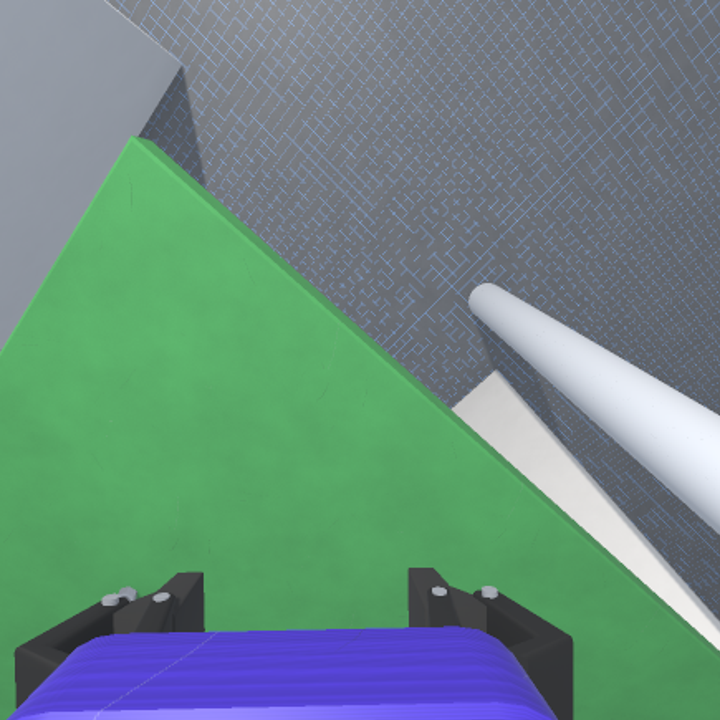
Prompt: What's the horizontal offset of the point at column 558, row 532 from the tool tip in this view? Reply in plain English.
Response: 17.7 cm to the right, approximately.

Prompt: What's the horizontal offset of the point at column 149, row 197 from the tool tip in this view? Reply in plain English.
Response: 8.9 cm to the left, approximately.

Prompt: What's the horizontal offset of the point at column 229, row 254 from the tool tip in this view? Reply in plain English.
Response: 4.9 cm to the left, approximately.

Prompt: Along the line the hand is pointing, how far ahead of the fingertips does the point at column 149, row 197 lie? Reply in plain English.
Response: 8.6 cm in the pointing direction.

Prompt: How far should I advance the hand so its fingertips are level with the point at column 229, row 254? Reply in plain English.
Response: 9.6 cm in the pointing direction.

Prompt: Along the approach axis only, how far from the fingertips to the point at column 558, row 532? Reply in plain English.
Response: 16.8 cm in the pointing direction.

